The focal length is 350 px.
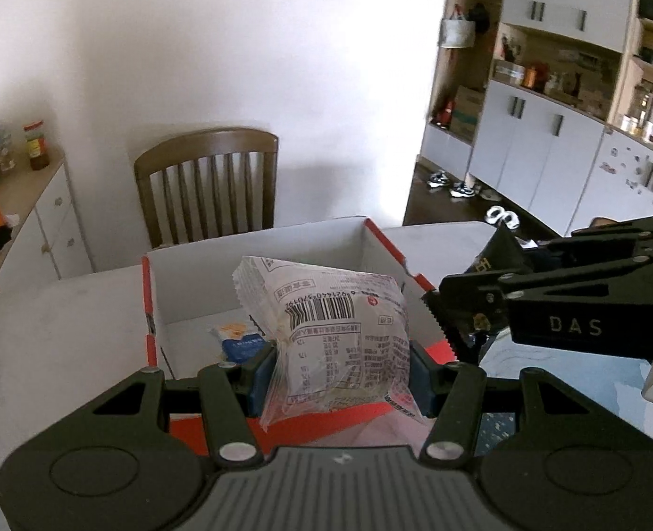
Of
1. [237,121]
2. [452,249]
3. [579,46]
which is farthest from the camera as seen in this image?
[579,46]

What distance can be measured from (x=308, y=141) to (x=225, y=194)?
0.333m

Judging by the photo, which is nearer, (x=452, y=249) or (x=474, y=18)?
(x=452, y=249)

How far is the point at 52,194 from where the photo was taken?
72.4 centimetres

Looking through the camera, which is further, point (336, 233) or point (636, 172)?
point (636, 172)

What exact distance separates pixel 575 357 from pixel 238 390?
1.696ft

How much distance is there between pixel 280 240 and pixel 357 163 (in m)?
0.961

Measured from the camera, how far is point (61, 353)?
348mm

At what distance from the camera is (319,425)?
293mm

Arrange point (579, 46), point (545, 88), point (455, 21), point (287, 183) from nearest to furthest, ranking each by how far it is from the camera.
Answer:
1. point (287, 183)
2. point (579, 46)
3. point (545, 88)
4. point (455, 21)

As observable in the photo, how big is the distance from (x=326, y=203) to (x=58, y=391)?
115.9 cm

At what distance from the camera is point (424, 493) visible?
4.8 cm

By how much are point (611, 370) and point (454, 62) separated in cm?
302.4

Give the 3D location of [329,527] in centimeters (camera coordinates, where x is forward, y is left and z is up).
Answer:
(4.2, 0.0, -3.9)

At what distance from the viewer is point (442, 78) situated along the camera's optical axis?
8.756ft

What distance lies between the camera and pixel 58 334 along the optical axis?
14.53 inches

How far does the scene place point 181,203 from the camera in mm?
1028

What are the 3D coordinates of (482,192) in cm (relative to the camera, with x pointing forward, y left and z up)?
(261.3, -125.7, 59.2)

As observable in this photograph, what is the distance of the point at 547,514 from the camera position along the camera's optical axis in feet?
0.121

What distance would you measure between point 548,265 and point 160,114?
1070 millimetres

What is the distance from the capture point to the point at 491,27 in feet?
7.450

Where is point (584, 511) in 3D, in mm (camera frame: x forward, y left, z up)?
(34, -41, -40)

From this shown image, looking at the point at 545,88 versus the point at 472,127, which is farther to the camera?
the point at 472,127
